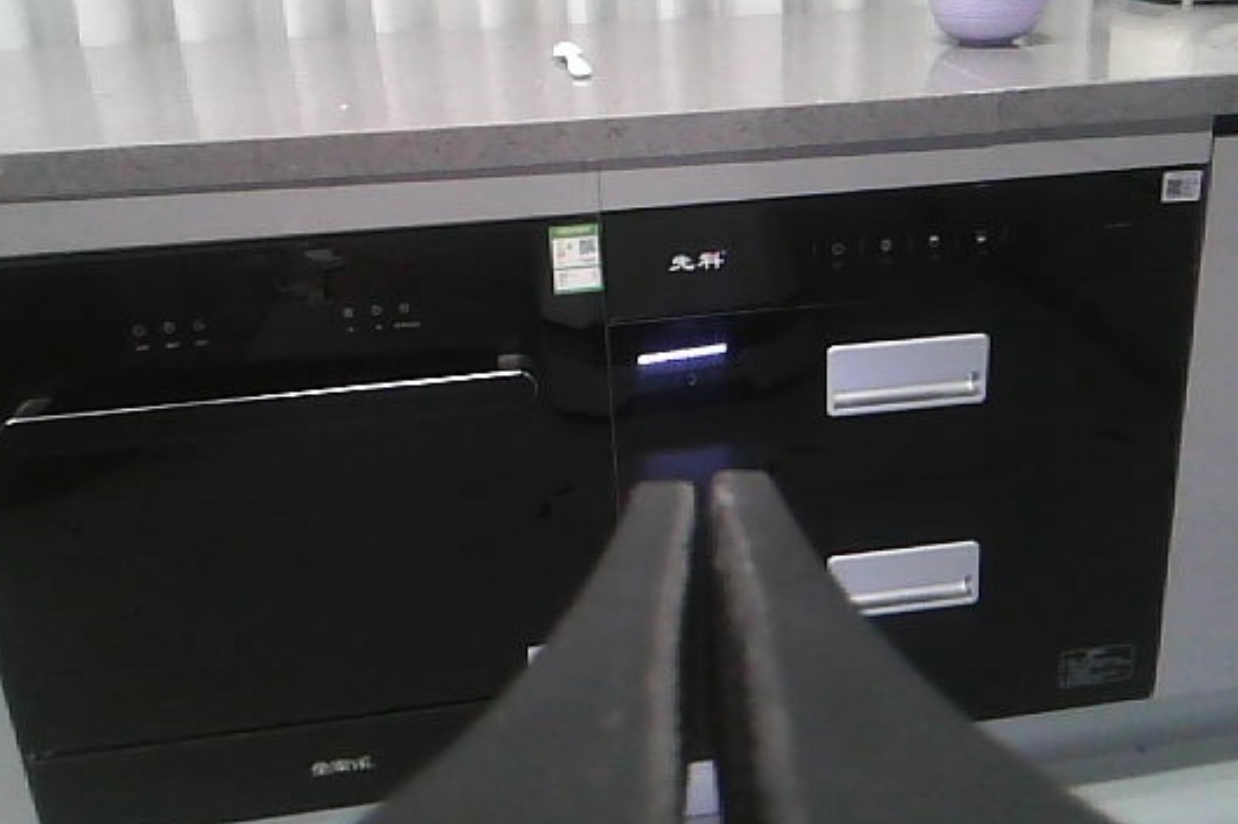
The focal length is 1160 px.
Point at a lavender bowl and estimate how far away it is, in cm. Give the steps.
Location: (970, 10)
Endpoints: (936, 16), (1043, 11)
Apparent span = sqrt((1043 - 936)^2 + (16 - 11)^2) = 107 px
True span: about 11.8 cm
Depth = focal length * true span / apparent span = 1160 * 11.8 / 107 = 127.9 cm
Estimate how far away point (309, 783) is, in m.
1.19
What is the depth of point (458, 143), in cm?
99.7
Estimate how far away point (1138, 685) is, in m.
1.32
